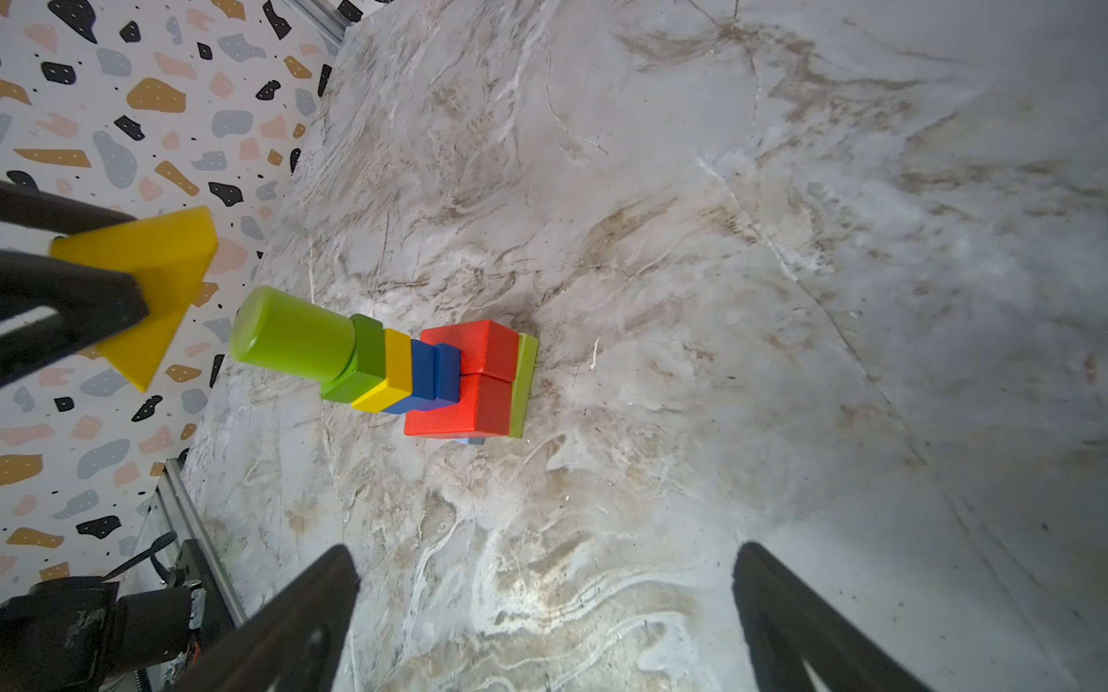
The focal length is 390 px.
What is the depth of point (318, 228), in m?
0.506
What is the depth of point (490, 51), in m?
0.375
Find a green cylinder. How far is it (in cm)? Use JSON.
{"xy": [294, 337], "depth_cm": 15.5}
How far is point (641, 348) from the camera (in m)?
0.212
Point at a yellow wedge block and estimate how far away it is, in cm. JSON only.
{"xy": [163, 248], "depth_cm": 11.7}
